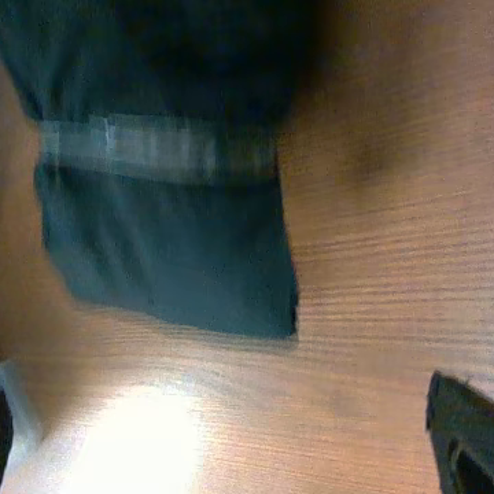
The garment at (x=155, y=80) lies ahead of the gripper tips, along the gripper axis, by 8 cm.
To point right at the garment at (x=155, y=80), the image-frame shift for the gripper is up.
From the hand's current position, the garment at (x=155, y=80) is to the left.
